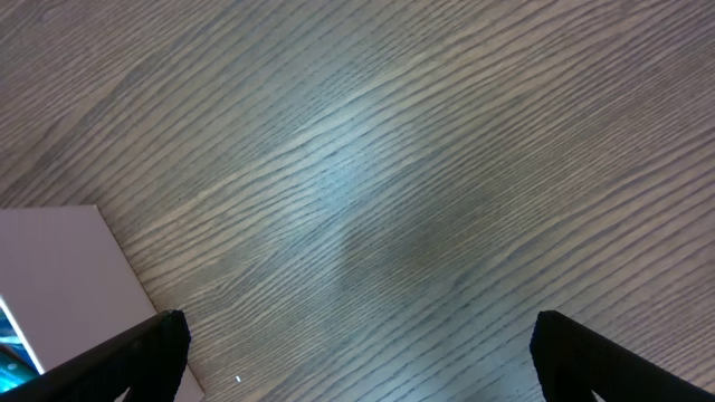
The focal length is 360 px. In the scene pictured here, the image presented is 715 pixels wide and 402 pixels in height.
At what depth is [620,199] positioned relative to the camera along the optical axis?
27.8cm

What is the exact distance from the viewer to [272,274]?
29.7 centimetres

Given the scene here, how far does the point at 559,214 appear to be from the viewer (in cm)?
28.1

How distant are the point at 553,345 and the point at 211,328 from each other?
0.927ft

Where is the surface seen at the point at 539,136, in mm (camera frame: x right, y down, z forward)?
(144, -49, 281)

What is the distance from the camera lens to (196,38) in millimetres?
297

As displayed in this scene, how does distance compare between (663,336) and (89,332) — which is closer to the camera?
(89,332)

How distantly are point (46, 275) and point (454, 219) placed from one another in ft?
0.933

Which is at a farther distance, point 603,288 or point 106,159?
point 106,159

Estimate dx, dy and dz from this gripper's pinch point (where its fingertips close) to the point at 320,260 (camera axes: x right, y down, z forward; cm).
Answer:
(-2.7, 1.5, 20.0)

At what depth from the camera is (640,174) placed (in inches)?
10.87

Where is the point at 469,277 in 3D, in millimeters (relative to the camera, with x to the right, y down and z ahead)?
(91, 62, 287)

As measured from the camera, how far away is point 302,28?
292 millimetres

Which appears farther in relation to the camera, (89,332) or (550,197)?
(550,197)

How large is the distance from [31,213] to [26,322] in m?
0.081

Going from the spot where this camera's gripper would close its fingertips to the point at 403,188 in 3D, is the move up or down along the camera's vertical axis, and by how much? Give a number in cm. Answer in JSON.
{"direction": "up", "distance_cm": 4.4}

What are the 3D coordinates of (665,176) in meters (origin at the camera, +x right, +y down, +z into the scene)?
(0.238, -0.017, 0.275)

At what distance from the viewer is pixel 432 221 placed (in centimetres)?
28.8

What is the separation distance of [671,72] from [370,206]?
0.251 m

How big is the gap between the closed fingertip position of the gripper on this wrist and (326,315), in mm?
210

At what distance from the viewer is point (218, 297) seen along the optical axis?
300 mm

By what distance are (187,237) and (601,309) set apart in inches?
13.29

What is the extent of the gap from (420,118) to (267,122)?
123mm

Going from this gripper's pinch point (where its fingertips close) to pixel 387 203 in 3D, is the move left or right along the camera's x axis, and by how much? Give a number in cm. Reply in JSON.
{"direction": "right", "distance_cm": 2.6}

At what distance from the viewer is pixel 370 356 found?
29.3 cm
